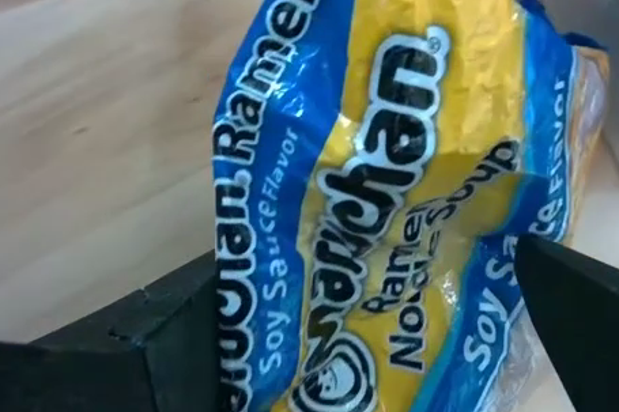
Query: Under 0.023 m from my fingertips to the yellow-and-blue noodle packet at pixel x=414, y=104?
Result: No.
